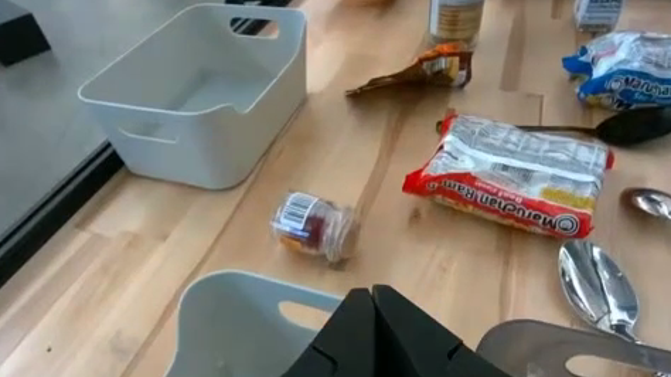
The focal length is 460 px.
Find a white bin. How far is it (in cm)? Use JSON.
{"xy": [198, 95], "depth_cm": 49.9}
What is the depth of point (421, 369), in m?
0.067
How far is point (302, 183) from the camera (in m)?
0.393
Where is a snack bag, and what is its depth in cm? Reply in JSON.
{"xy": [644, 70], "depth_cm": 37.5}
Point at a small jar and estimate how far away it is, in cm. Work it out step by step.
Location: (314, 226)
Endpoints: (277, 214), (356, 240)
Size in pixels = sqrt((356 - 277)**2 + (240 - 214)**2) = 83 px
Actual size ~ 5.7 cm
Depth = focal length * actual size / size in pixels = 460 * 5.7 / 83 = 31.6 cm
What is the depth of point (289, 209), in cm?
31.6
